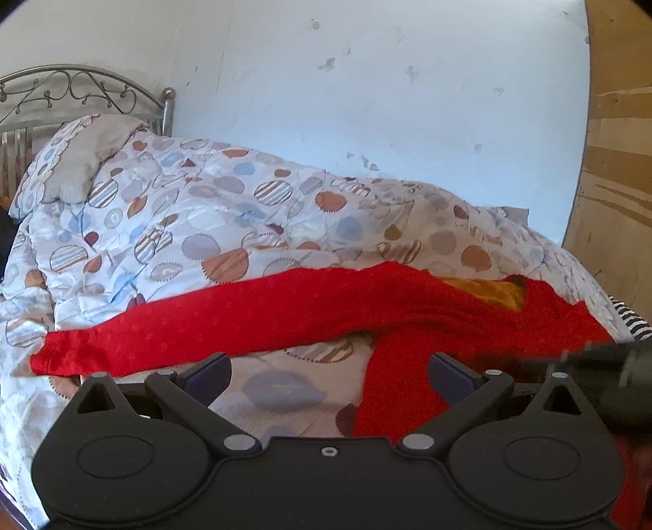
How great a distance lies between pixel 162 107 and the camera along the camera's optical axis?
4.465 ft

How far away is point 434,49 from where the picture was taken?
3.511ft

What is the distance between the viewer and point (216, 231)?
17.70 inches

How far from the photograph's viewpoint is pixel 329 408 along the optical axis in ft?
0.804

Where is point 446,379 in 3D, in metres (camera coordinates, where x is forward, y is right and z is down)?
(0.116, 0.049, 0.041)

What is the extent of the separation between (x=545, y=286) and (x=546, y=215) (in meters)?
1.141

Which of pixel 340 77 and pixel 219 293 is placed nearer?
pixel 219 293

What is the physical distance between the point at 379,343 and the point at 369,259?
201 mm

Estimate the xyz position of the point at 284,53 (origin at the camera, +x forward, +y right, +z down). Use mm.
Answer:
(1212, -229, -1154)

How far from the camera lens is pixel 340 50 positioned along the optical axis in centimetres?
116.5

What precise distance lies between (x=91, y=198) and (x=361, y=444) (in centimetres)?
74.4

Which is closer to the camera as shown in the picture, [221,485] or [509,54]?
[221,485]

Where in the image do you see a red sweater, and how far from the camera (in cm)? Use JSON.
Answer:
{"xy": [253, 322], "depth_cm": 32.1}

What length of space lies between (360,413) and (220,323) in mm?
177

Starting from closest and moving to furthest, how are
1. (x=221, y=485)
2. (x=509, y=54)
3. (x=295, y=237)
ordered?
1. (x=221, y=485)
2. (x=295, y=237)
3. (x=509, y=54)

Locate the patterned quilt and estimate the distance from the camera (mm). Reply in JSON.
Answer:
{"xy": [212, 227], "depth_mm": 456}

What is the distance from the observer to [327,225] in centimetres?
53.8

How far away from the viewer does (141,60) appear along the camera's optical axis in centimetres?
106.6

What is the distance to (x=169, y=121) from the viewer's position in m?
1.428
